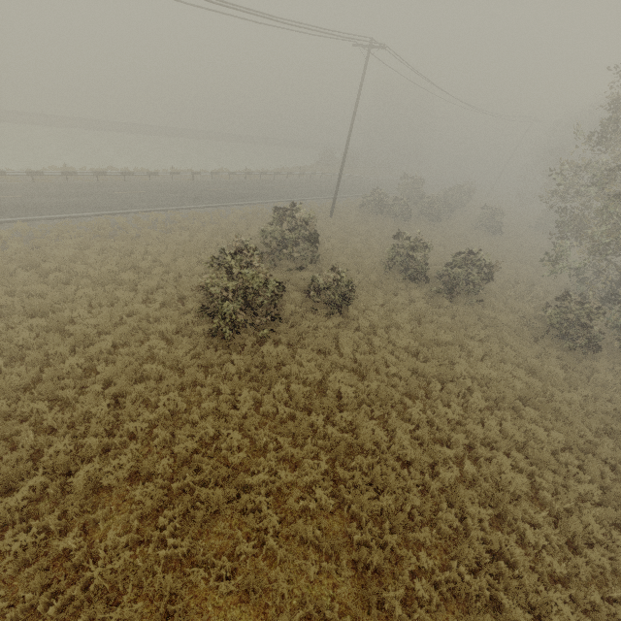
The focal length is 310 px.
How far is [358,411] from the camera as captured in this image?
10.0 meters

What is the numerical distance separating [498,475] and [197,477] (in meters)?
8.22

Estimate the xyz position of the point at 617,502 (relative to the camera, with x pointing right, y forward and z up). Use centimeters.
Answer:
(865, 875, -540)

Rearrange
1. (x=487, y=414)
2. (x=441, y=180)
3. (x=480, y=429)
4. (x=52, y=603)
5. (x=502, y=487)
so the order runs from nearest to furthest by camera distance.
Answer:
(x=52, y=603), (x=502, y=487), (x=480, y=429), (x=487, y=414), (x=441, y=180)

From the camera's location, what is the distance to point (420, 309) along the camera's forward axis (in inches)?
658

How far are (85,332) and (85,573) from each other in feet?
24.2

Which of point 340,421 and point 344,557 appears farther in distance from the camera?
point 340,421

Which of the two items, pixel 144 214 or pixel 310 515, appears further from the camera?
pixel 144 214

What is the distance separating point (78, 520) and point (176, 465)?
6.74 ft

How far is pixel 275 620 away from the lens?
5.66 metres

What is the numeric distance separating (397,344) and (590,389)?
8208 mm

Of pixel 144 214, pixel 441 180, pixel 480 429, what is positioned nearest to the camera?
pixel 480 429

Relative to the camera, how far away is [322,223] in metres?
25.1

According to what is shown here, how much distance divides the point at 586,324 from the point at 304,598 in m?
15.7

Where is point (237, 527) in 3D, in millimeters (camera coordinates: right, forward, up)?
(-1643, 6965, -4865)

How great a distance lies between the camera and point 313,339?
12.3 meters

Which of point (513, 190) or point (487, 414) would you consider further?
point (513, 190)

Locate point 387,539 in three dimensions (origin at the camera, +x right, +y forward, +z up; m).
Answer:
(1.75, 7.06, -5.22)

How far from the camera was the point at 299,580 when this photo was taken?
637cm

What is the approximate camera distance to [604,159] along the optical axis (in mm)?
16391

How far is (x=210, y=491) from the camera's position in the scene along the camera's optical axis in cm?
691
